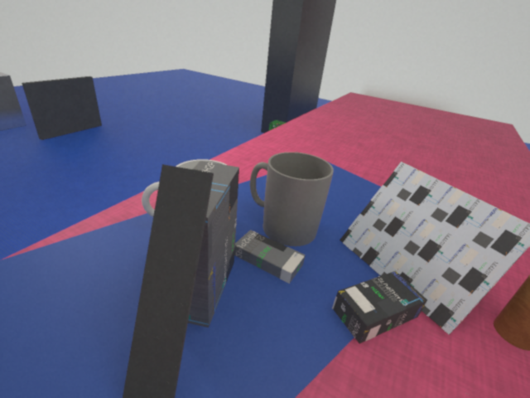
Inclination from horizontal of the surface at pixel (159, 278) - 59°
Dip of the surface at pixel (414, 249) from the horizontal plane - 54°
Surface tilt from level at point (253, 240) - 0°
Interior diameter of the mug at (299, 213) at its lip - 8.5 cm
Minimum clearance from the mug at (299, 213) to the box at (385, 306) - 10.6 cm
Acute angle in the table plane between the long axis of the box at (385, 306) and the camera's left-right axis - 25°
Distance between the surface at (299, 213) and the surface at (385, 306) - 15.0 cm
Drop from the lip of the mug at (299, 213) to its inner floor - 10.8 cm
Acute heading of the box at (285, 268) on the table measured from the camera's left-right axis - 31°
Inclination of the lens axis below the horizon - 31°
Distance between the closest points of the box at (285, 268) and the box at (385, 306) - 5.8 cm
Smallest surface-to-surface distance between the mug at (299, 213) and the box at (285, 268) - 1.9 cm
